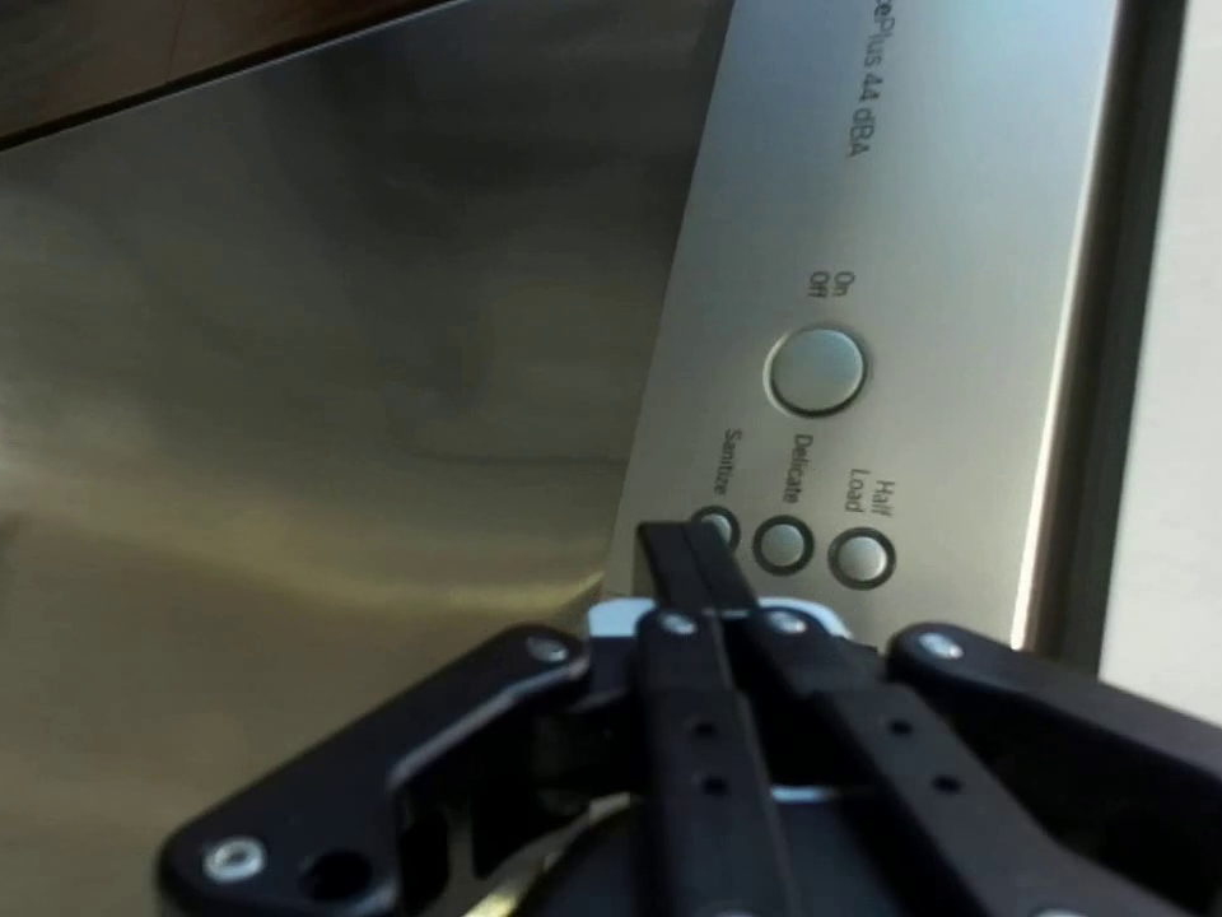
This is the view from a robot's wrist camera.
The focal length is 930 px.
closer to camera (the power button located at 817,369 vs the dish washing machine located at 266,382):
the power button
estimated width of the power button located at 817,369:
2 centimetres
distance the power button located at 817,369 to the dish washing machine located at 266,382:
23 centimetres
